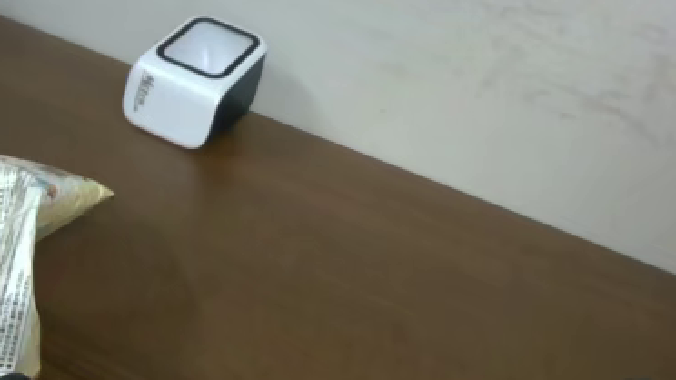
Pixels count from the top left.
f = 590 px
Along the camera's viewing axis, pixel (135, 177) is 0.470m out.
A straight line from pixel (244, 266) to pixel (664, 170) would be 0.422m long.
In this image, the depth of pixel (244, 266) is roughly 0.412m.
